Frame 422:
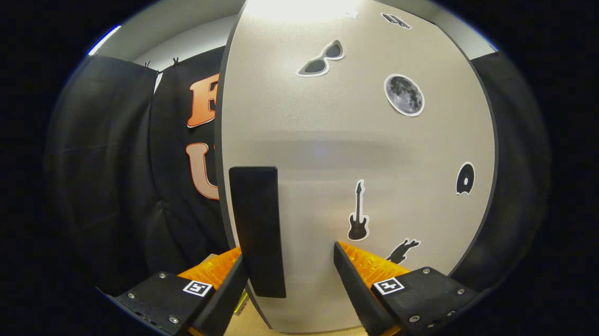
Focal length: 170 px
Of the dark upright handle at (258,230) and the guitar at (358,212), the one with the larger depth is the guitar.
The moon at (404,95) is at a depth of 119 millimetres.
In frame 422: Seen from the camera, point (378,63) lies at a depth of 116 millimetres.
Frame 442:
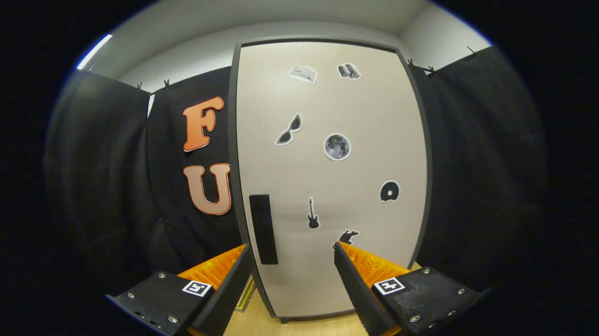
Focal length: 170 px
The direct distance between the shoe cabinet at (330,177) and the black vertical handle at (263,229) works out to 137 millimetres.
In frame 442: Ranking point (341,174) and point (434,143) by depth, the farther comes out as point (434,143).
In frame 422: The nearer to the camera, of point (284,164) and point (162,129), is point (284,164).
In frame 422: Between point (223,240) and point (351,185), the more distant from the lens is point (223,240).
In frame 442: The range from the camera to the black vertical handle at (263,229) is 241 millimetres.
